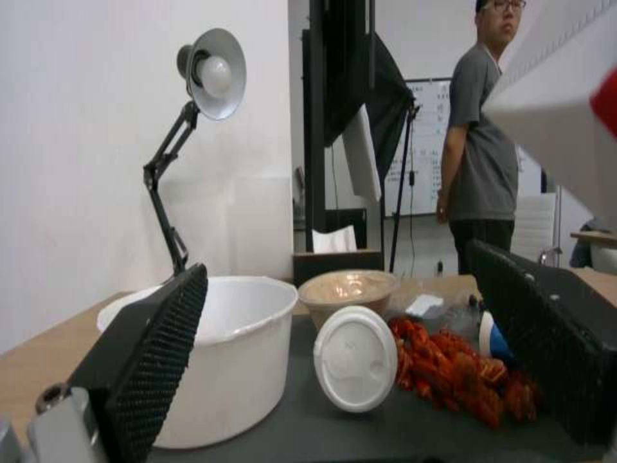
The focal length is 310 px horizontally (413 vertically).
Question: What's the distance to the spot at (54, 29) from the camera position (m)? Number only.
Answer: 0.78

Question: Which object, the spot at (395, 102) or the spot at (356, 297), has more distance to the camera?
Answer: spot at (395, 102)

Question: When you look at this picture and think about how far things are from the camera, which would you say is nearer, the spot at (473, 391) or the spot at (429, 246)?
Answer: spot at (473, 391)

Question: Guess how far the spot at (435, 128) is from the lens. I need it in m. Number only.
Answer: 2.65

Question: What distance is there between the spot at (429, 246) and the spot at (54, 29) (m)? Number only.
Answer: 2.92

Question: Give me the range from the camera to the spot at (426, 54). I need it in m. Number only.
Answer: 2.69

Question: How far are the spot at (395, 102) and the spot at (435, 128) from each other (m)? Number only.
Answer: 1.40

